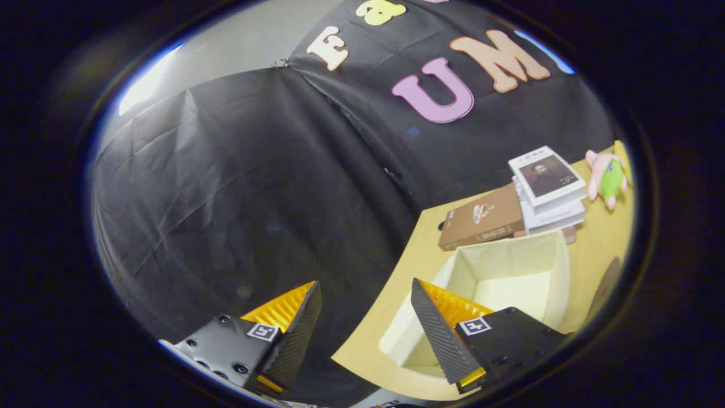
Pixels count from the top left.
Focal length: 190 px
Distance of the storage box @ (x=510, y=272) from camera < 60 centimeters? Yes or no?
Yes.
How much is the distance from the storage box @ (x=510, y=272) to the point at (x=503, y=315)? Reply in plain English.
Best guess: 30.5 centimeters.
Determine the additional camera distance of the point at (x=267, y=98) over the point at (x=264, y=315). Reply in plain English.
It's 53.7 centimeters farther away.
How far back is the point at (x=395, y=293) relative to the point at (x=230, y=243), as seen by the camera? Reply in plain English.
It's 11.9 centimeters farther away.
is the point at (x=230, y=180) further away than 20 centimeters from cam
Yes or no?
Yes.
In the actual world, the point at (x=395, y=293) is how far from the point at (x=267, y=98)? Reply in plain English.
About 108.0 centimeters.
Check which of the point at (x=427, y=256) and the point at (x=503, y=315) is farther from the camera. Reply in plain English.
It's the point at (x=427, y=256).
